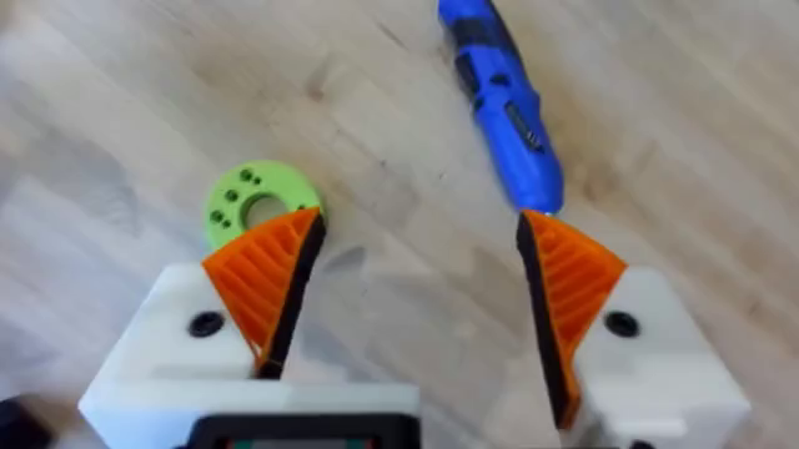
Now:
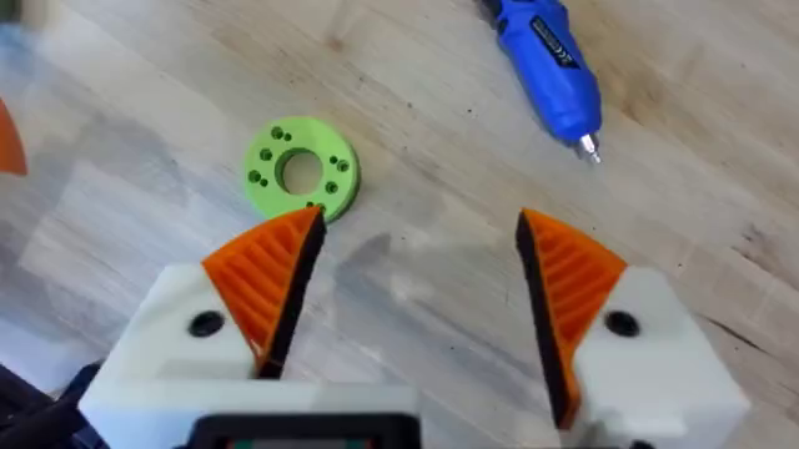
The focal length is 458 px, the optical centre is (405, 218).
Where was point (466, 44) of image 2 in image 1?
[443, 112]
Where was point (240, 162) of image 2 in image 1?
[203, 201]
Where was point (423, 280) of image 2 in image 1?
[377, 339]
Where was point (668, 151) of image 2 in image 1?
[618, 237]
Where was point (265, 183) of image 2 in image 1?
[227, 225]
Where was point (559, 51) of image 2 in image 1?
[529, 137]
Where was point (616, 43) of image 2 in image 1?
[580, 130]
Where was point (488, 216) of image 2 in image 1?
[447, 281]
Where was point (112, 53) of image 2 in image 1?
[81, 69]
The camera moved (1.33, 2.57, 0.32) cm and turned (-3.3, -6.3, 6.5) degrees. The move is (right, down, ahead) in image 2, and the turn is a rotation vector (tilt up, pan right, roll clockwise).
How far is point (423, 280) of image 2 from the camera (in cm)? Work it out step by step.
Same point in image 1: (377, 339)
Lens distortion: small
Without the rotation = (377, 339) rotated by (3.3, 6.3, -6.5) degrees = (440, 311)
Disparity in y = 311 - 280 = 31 px
Pixels from centre = 311 - 218 = 93 px
Depth = (focal length * move down - pixels from centre * move ahead) / disparity = (458 * 2.57 - 93 * 0.32) / 31 = (1177.06 - 29.76) / 31 = 1147.3 / 31 = 37.0 cm
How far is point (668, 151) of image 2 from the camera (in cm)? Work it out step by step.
Same point in image 1: (618, 237)
Lens distortion: small
Without the rotation = (618, 237) rotated by (3.3, 6.3, -6.5) degrees = (682, 182)
Disparity in y = 182 - 151 = 31 px
Pixels from centre = 182 - 218 = -36 px
Depth = (focal length * move down - pixels from centre * move ahead) / disparity = (458 * 2.57 - (-36) * 0.32) / 31 = (1177.06 - (-11.52)) / 31 = 1188.58 / 31 = 38.3 cm
